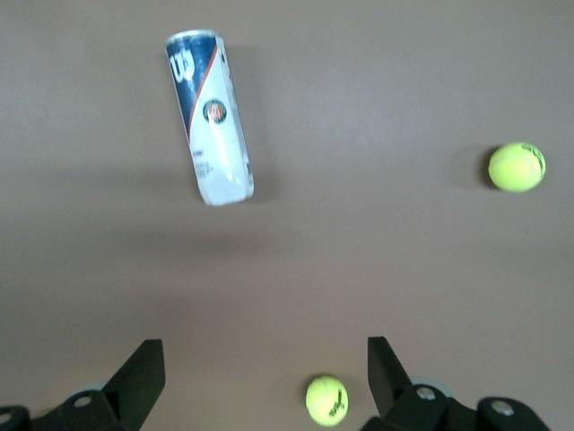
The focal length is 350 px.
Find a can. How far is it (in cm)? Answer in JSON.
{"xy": [195, 51], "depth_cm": 40.7}
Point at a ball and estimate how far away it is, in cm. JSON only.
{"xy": [517, 166], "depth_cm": 46.2}
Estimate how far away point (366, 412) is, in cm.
60.5
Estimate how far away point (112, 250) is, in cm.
53.9
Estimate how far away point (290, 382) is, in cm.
59.1
